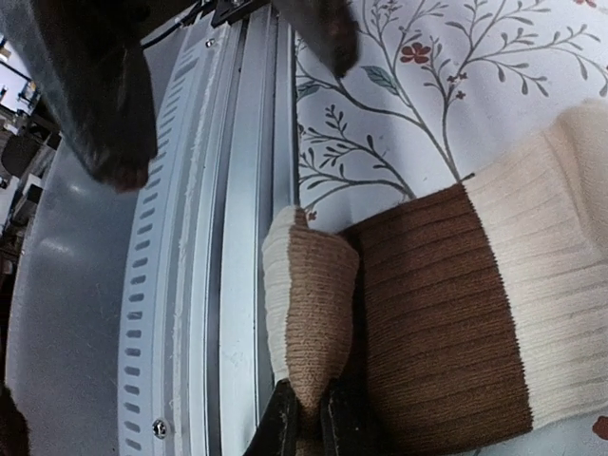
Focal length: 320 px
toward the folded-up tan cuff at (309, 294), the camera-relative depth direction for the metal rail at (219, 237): closer
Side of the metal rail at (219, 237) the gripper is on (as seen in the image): right
